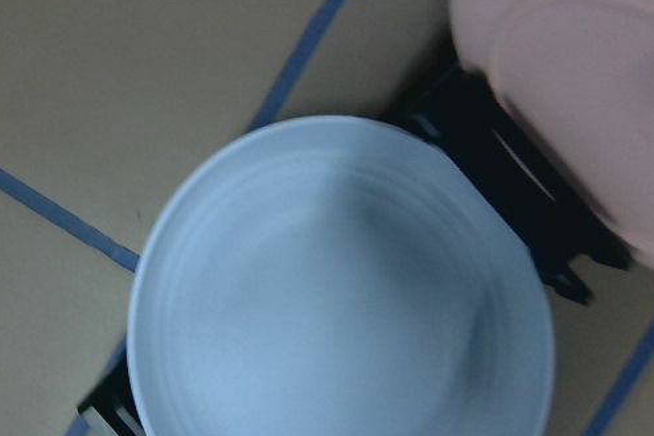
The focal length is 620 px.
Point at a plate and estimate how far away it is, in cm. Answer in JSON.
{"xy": [340, 333], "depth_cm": 31.8}
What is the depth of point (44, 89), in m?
0.32
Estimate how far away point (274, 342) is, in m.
0.32
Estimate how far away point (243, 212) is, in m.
0.31
